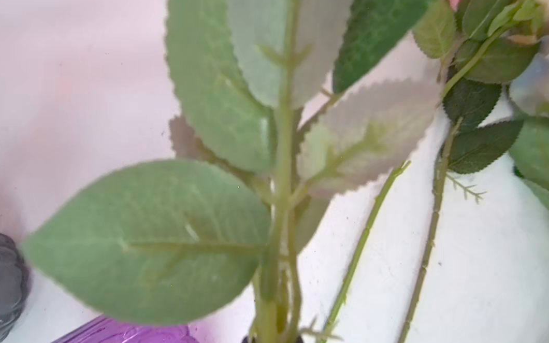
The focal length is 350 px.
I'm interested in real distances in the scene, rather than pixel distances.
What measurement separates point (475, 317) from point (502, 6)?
19.5 cm

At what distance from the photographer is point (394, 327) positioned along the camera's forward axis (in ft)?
0.81

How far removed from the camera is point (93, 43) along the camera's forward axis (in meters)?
0.35

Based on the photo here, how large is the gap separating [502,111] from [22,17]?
481mm

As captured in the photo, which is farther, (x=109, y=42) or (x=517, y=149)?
(x=109, y=42)

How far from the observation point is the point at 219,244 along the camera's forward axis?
7.0 cm

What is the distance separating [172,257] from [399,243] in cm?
21.9

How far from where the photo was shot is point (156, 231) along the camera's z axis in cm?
6.5

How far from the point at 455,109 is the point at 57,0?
16.11 inches

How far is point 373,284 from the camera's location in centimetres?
25.3

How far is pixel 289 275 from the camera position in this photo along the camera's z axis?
8.3cm

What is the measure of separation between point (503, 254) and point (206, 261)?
0.790ft

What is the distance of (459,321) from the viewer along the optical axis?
23.8cm

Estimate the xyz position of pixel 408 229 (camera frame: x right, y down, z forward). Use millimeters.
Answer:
(96, 38, 254)

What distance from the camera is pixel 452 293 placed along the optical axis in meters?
0.24

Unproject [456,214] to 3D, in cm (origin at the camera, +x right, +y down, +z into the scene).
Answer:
(12.8, 2.8, 24.9)

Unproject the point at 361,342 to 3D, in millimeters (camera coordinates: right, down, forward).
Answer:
(60, 111, 249)

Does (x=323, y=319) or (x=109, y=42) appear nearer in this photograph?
(x=323, y=319)

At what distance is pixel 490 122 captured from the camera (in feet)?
0.83

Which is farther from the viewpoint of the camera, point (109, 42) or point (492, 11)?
point (109, 42)

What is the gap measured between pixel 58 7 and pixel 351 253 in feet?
1.26
